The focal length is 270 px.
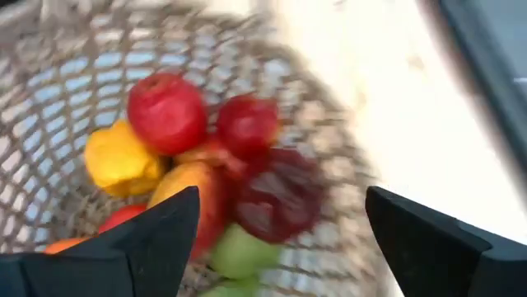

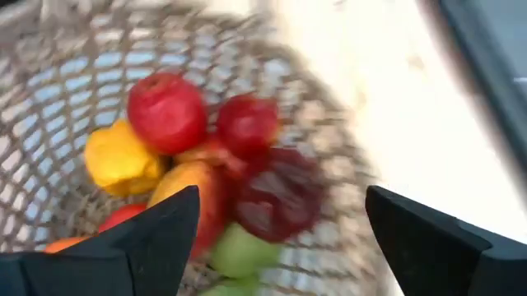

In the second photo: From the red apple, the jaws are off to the right as seen in the photo.
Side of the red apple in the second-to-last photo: left.
